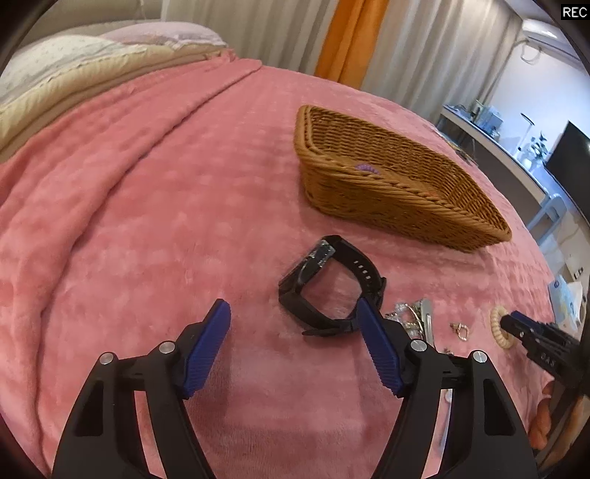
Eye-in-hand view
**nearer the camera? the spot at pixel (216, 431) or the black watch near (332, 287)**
The spot at pixel (216, 431).

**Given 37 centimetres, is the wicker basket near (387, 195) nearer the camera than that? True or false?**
True.

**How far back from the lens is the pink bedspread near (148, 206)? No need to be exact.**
16 centimetres.

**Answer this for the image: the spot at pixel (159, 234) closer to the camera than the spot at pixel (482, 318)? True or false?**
True.

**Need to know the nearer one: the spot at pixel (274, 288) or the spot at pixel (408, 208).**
The spot at pixel (274, 288).

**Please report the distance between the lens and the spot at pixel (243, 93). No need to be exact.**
44 centimetres.

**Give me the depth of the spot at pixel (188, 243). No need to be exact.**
15 centimetres.

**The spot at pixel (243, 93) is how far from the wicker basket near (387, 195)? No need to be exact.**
47 centimetres.

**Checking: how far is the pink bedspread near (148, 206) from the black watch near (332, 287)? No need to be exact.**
16 centimetres.

